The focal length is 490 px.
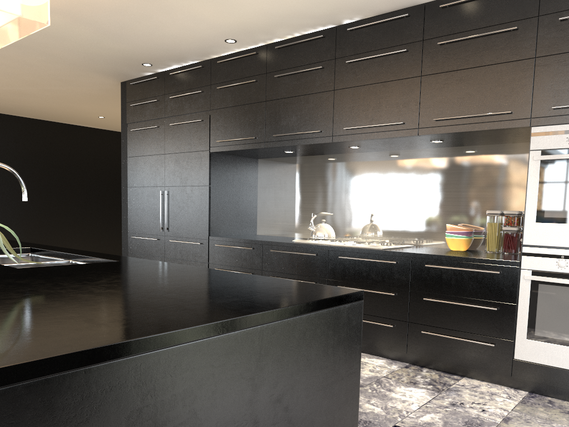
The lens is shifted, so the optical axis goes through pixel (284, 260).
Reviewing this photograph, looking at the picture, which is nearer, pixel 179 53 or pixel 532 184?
pixel 532 184

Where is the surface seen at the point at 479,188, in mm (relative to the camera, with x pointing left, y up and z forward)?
(-1525, 564, 3829)

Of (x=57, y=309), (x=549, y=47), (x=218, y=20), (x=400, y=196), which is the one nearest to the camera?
(x=57, y=309)

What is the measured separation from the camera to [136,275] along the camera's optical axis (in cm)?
173

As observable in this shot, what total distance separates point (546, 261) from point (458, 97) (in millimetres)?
1185

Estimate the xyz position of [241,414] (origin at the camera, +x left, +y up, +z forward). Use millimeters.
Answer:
(101, -359, 1145)

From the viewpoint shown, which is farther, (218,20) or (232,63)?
(232,63)

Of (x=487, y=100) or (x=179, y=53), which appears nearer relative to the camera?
(x=487, y=100)

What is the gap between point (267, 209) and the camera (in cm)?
525

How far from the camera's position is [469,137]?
11.3ft

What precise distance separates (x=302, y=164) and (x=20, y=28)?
3052mm

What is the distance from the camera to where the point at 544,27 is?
2866 millimetres

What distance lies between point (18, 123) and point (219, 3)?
6107 millimetres

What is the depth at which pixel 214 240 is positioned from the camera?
480 centimetres

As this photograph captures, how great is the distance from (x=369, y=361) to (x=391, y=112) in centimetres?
181

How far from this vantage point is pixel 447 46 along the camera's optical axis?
3235 millimetres

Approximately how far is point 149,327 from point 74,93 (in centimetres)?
633

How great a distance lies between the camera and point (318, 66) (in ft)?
12.8

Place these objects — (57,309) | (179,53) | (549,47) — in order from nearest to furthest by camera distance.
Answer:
(57,309), (549,47), (179,53)

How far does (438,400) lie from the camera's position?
113 inches

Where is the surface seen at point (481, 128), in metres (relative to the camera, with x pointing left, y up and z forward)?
(-1.26, 0.84, 3.13)

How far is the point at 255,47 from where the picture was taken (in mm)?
4326

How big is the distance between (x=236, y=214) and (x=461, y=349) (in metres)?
2.70
